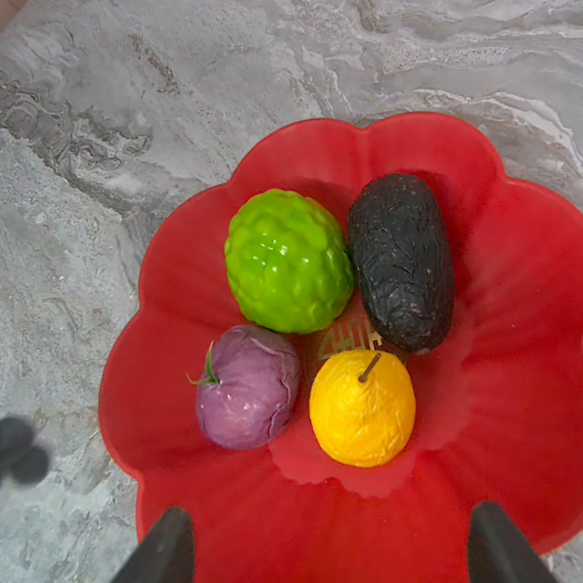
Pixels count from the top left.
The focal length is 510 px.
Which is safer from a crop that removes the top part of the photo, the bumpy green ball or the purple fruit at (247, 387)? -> the purple fruit
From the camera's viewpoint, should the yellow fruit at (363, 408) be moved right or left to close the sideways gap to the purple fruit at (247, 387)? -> left
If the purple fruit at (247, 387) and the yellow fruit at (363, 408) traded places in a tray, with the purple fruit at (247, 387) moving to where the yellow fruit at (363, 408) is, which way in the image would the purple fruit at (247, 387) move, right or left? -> right
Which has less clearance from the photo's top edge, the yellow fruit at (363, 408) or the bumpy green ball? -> the bumpy green ball
